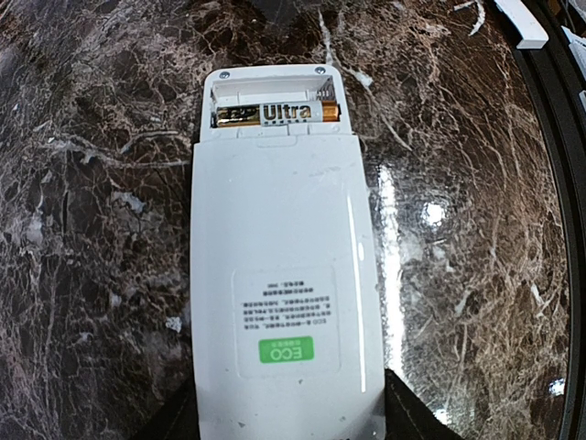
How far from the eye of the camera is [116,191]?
0.362 ft

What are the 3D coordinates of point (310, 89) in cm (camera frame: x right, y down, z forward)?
(1.0, -5.0, 11.1)

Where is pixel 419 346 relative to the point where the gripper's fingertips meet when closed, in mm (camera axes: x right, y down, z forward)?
(46, -8, 8)

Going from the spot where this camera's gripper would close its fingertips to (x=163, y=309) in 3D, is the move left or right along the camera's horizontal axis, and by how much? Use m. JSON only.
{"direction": "left", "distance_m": 0.045}

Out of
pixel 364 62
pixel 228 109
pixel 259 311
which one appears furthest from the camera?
pixel 364 62

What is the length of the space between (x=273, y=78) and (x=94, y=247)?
0.306ft

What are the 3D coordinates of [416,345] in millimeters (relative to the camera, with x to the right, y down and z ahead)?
(47, 45, 101)

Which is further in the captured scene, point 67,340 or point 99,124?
point 99,124

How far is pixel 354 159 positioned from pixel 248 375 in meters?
0.072

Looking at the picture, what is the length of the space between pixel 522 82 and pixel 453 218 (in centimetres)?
10.4

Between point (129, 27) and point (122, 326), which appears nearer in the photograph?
point (122, 326)

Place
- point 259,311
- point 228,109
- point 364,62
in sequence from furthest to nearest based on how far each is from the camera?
point 364,62 > point 228,109 > point 259,311

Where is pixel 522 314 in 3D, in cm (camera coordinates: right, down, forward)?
(10.1, 4.0, 10.3)

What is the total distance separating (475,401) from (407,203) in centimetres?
8.6

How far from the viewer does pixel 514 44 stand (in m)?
0.137

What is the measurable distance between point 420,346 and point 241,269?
71 millimetres

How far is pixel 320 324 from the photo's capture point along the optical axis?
83 mm

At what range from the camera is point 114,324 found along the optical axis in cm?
9.9

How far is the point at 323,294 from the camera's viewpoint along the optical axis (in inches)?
3.34

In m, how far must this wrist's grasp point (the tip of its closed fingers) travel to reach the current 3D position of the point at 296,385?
0.017

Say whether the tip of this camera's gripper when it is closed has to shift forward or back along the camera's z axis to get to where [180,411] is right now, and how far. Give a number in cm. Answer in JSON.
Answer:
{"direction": "back", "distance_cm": 1.8}

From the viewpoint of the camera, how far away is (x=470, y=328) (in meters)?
0.102

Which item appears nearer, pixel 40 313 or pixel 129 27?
pixel 40 313

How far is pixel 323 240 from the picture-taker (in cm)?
8.9

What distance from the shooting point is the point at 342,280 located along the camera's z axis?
86 millimetres

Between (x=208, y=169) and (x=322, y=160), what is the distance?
0.036 meters

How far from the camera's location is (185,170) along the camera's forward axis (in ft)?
0.370
